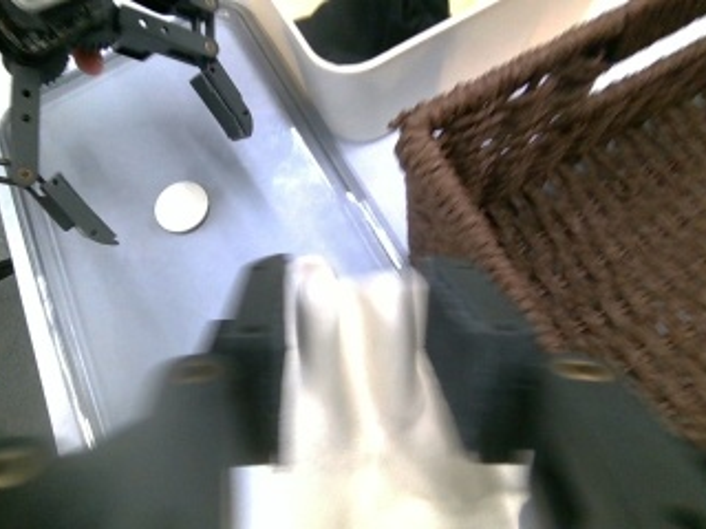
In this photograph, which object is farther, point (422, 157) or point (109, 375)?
point (109, 375)

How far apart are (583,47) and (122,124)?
28.6cm

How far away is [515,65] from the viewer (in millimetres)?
172

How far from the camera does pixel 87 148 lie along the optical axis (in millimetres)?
320

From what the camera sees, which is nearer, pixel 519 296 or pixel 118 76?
pixel 519 296

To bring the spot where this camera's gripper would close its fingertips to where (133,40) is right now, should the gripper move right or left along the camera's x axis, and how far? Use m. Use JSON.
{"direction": "left", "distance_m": 0.103}

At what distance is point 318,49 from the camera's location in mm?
254

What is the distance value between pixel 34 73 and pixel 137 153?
0.124 metres

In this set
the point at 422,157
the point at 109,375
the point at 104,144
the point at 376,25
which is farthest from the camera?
the point at 104,144

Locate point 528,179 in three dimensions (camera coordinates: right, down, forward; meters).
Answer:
(0.096, -0.047, 0.272)

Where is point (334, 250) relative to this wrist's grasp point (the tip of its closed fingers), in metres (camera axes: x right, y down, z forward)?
(-0.011, -0.015, 0.168)

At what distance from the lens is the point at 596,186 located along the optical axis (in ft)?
0.918

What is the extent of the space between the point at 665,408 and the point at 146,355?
0.884 feet

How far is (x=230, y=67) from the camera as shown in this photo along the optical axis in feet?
1.090

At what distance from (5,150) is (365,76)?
27.2 cm

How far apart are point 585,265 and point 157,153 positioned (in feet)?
0.887

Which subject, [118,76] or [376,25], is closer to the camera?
[376,25]

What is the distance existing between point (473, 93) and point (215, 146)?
195mm

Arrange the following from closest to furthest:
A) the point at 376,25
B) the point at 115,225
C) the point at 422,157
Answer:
the point at 422,157, the point at 376,25, the point at 115,225

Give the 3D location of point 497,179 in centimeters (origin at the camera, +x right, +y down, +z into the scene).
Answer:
(7.2, -4.3, 24.6)

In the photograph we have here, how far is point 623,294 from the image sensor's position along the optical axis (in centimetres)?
25.9

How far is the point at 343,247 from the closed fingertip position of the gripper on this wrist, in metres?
0.169

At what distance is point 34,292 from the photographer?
28.7 centimetres

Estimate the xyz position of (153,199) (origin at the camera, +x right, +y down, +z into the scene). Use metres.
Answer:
(-0.130, -0.042, 0.302)

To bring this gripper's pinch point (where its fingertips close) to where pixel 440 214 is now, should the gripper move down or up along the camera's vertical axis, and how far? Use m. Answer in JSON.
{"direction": "up", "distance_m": 0.024}

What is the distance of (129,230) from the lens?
296mm

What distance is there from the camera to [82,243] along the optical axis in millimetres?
296
